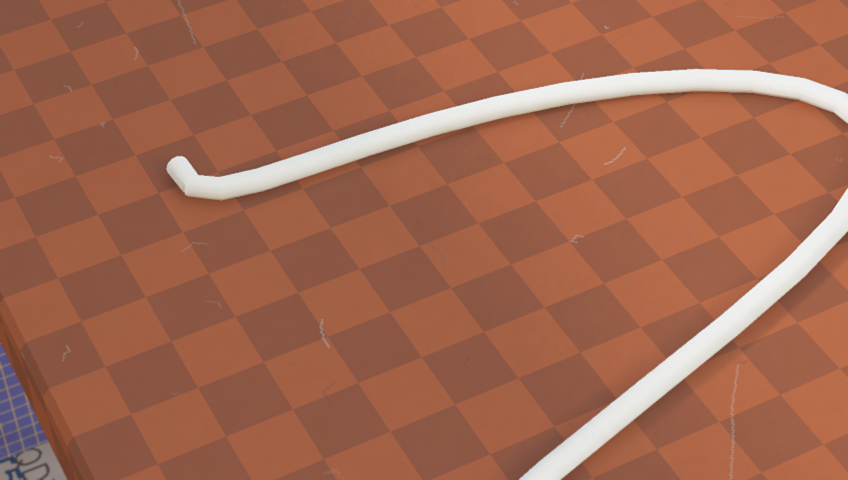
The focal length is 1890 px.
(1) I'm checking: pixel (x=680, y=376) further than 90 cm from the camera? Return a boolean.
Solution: False
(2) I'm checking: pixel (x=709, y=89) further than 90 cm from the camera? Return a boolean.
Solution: False
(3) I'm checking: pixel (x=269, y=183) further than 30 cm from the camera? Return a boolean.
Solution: True
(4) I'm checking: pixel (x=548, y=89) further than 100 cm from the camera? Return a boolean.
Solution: False
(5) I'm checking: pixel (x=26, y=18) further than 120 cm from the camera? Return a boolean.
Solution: False
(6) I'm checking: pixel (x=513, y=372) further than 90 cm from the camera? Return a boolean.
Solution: False
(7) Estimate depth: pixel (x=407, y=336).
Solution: I'd estimate 45.7 cm.
